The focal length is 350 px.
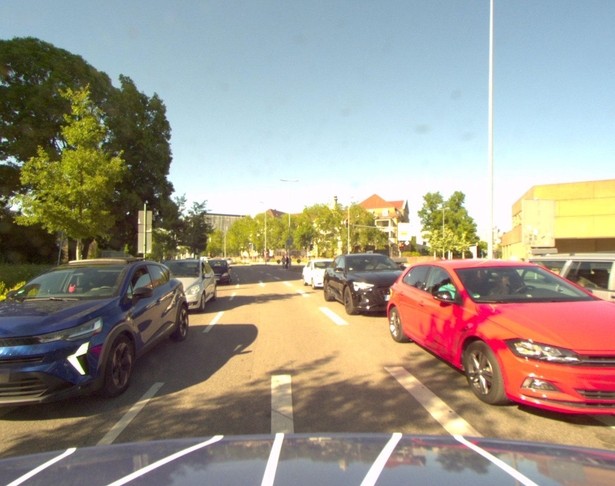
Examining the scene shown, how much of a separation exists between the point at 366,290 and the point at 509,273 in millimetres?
4089

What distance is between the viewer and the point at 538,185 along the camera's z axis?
3225 cm

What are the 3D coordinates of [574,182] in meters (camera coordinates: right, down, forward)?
(22.05, -4.89, 31.36)

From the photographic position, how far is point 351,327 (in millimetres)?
8179

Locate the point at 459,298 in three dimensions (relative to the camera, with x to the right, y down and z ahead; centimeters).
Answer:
(207, 79, 497)

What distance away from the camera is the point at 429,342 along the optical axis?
4646 millimetres

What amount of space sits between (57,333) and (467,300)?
16.7ft

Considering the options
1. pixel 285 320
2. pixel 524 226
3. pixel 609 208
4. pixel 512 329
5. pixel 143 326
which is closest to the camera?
pixel 512 329

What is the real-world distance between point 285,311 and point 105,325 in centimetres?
735

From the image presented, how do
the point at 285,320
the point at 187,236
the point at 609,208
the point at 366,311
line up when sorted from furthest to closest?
the point at 609,208 → the point at 187,236 → the point at 285,320 → the point at 366,311

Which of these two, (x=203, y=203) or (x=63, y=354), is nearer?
(x=63, y=354)

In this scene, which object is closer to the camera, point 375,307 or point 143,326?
point 143,326

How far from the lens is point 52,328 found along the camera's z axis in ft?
10.9

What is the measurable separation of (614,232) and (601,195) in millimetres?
3081

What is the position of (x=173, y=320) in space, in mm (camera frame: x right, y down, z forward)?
(-2420, 1385, 5943)

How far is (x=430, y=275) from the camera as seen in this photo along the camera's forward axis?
17.0ft

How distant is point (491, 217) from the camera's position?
14683mm

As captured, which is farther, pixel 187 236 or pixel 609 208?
pixel 609 208

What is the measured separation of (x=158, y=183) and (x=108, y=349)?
30.3 metres

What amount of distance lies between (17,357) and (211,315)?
7.43m

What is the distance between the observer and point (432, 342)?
4.64 meters

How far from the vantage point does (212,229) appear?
32.4 m

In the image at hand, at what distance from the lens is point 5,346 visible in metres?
2.98
